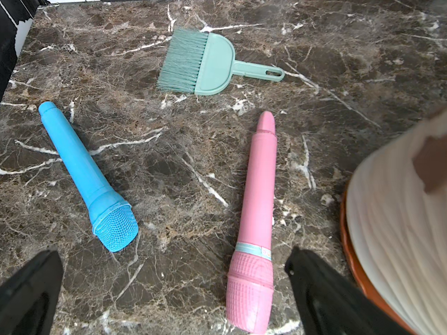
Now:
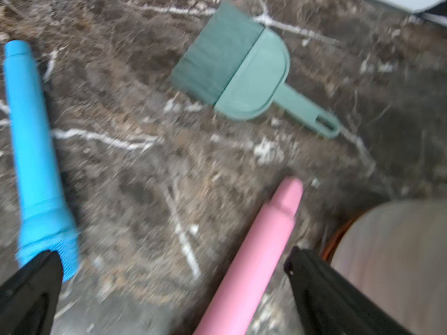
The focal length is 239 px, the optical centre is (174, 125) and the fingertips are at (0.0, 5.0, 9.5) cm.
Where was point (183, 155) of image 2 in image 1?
[185, 131]
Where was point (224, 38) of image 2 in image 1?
[184, 48]
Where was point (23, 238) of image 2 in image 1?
[93, 216]
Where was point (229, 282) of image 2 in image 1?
[247, 197]
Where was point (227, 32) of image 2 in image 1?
[184, 45]
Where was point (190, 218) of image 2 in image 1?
[206, 169]
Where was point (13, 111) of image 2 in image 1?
[58, 144]
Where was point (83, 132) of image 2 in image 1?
[110, 145]
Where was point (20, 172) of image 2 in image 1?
[75, 178]
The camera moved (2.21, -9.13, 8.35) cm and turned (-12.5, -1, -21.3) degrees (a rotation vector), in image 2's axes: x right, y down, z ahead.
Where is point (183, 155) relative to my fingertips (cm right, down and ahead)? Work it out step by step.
Same point in image 1: (185, 131)
Lens distortion: small
Without the rotation = (185, 131) rotated by (12.5, 1, 21.3) degrees = (196, 84)
Shift in y = 84 - 155 = -71 px
Pixels from centre = 84 - 125 = -41 px
Depth = (focal length * move down - pixels from centre * move ahead) / shift = (239 * (-9.13) - (-41) * 8.35) / (-71) = (-2182.07 - (-342.35)) / (-71) = -1839.72 / (-71) = 25.9 cm
Right of the camera ~ 1.0 cm
Down from the camera ~ 3.1 cm
Offset = (right, down, depth) - fingertips = (1.0, 3.1, 25.9) - (0.0, 5.0, 9.5) = (1.0, -1.9, 16.4) cm
Between the fingers? no
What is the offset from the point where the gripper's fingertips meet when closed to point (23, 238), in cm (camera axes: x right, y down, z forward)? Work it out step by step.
Same point in image 1: (93, 216)
Lens distortion: small
Without the rotation = (93, 216) rotated by (12.5, 1, 21.3) degrees = (84, 128)
Shift in y = 128 - 238 = -110 px
Pixels from centre = 128 - 125 = 3 px
Depth = (focal length * move down - pixels from centre * move ahead) / shift = (239 * (-9.13) - 3 * 8.35) / (-110) = (-2182.07 - 25.05) / (-110) = -2207.12 / (-110) = 20.1 cm
Right of the camera ~ -12.8 cm
Down from the camera ~ 8.9 cm
Offset = (right, down, depth) - fingertips = (-12.8, 8.9, 20.1) - (0.0, 5.0, 9.5) = (-12.8, 3.9, 10.6) cm
Between the fingers? no
